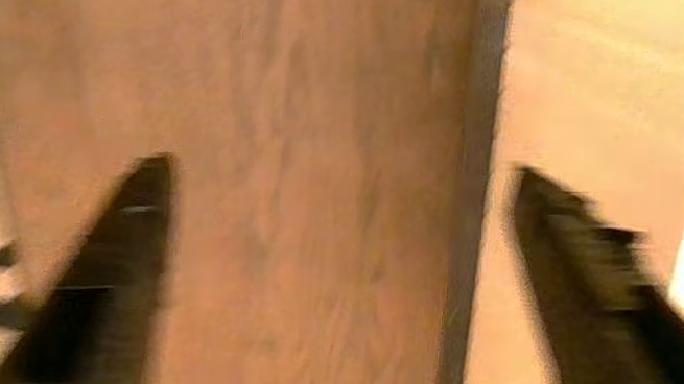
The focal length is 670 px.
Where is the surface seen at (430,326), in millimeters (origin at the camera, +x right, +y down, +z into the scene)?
(91, 140, 706)

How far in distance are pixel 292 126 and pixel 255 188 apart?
0.07m

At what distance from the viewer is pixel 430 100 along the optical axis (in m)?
0.62

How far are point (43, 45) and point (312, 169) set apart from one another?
25.5cm

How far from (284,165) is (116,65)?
0.560ft

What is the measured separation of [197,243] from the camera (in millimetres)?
627

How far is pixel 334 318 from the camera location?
68.2cm

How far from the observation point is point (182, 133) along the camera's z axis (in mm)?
586

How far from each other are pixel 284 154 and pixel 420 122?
0.13 m

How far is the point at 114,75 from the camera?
21.95 inches

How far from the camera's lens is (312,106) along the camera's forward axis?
59.9cm

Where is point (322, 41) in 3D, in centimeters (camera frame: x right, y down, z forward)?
(-1.8, -12.9, 58.0)

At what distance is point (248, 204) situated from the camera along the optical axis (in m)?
0.62

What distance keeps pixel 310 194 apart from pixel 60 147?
0.23m

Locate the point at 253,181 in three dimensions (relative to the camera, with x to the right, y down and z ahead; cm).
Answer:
(-8.3, -1.0, 61.4)

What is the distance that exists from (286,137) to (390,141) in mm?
96

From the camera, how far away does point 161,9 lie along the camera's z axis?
54.6 centimetres

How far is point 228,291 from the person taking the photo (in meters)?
0.65
